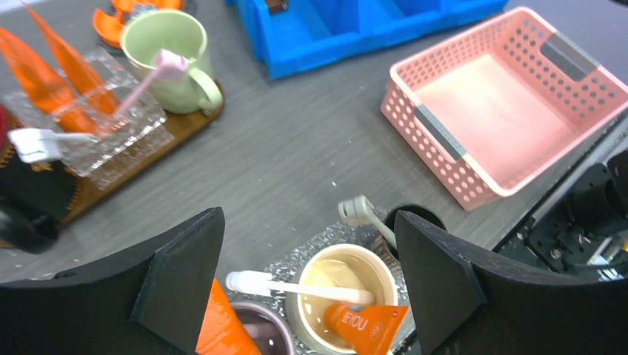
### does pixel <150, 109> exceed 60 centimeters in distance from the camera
No.

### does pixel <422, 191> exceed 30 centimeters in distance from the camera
Yes.

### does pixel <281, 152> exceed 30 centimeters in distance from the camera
Yes.

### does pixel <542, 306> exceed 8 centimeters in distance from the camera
No.

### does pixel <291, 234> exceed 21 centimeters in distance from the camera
Yes.

